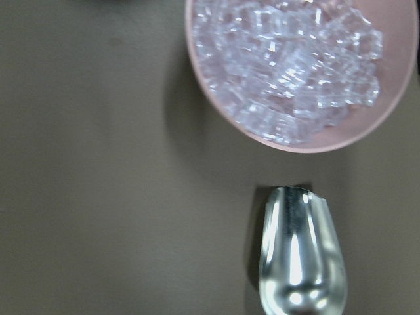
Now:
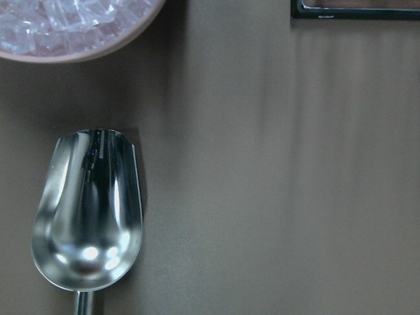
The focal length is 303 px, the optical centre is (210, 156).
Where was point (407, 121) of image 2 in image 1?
out of view
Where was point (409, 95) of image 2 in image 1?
out of view
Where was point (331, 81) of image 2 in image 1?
out of view
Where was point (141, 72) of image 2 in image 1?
hidden
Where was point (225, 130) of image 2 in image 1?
[388, 176]
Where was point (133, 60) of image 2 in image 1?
hidden
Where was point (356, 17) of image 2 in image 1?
out of view
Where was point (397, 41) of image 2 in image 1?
out of view
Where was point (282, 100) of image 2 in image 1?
out of view
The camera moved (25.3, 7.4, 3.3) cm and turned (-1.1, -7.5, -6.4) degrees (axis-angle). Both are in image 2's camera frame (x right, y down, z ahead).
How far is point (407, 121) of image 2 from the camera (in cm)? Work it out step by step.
In image 1: out of view, so can't triangulate
Depth ≈ 33.6 cm
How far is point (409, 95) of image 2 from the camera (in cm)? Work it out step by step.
In image 1: out of view, so can't triangulate
Depth ≈ 33.4 cm
